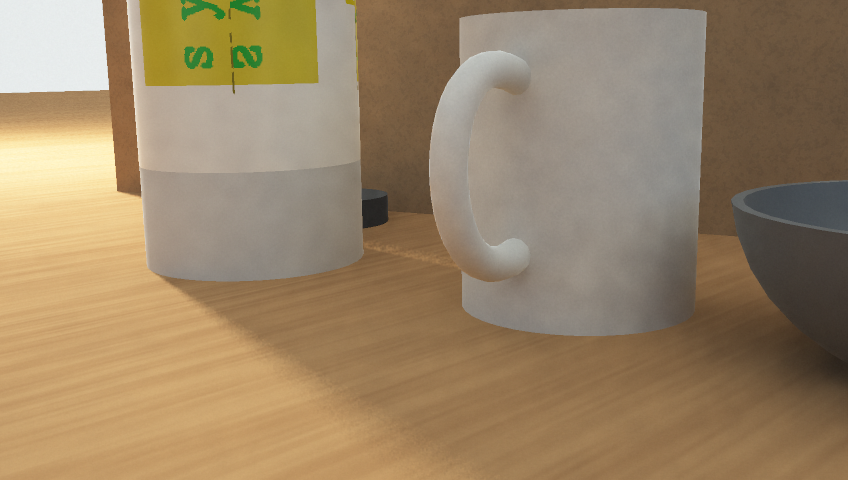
Straight-line distance, the mug at x=573, y=168 to the point at x=128, y=54?
Options: 19.9 centimeters | 40.5 centimeters

40.5 centimeters

Ranking the point at x=818, y=313 and the mug at x=573, y=168 by distance from the camera, which comes out farther?
Options: the point at x=818, y=313 | the mug at x=573, y=168

the mug at x=573, y=168

how far between the point at x=239, y=135 and the point at x=457, y=276
Options: 3.0 centimeters | 9.4 centimeters | 5.4 centimeters

9.4 centimeters

whats closer to the camera the point at x=457, y=276 or the point at x=534, y=5
Options: the point at x=457, y=276 | the point at x=534, y=5

the point at x=457, y=276

Give me the depth of the point at x=469, y=92.
Options: 7.9 centimeters | 13.4 centimeters | 22.7 centimeters | 38.5 centimeters

22.7 centimeters

Could you figure out which of the point at x=180, y=338 and the point at x=128, y=54 is farther away?
Options: the point at x=128, y=54 | the point at x=180, y=338

the point at x=128, y=54

Quick sanity check: the point at x=239, y=135 more than 13 centimeters out from the camera?
Options: No | Yes

Yes

Distance of the point at x=818, y=313 relative to the point at x=180, y=338?
Options: 26.2 centimeters | 17.0 centimeters | 40.3 centimeters

17.0 centimeters

